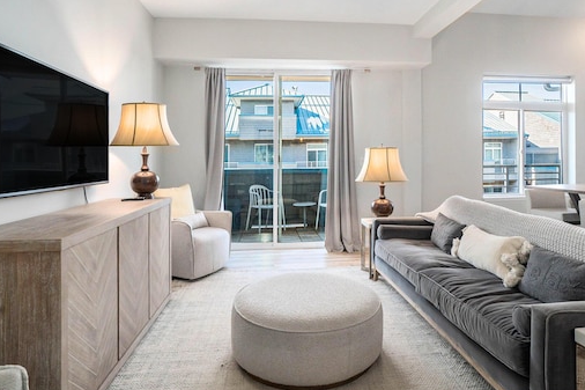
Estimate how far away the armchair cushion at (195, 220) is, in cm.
382.2
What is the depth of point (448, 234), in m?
2.988
